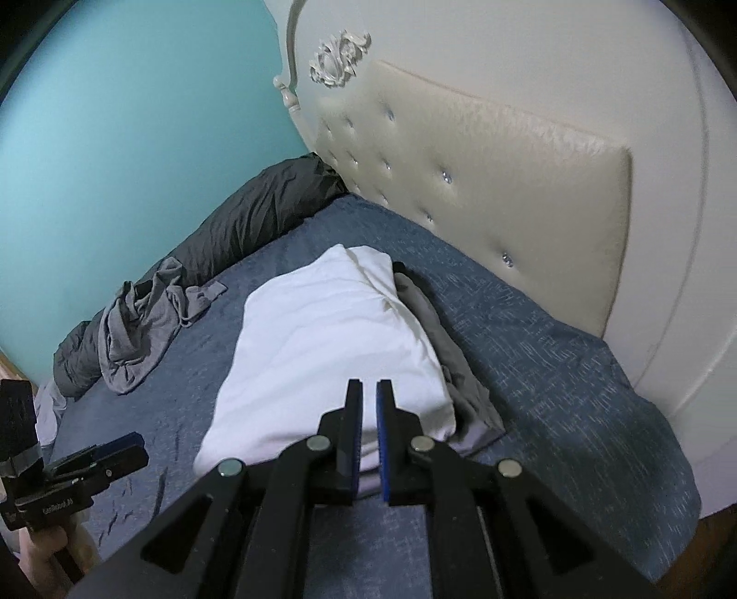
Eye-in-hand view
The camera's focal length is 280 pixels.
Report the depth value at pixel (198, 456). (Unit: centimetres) Approximately 22.3 centimetres.
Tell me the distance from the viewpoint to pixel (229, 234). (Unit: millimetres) Approximately 853 millimetres.
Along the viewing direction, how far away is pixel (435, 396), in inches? Approximately 6.6 inches.
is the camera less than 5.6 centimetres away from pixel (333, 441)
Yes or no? No.
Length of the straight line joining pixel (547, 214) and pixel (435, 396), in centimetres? Approximately 19.8 centimetres.
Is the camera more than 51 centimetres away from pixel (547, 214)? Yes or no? No.
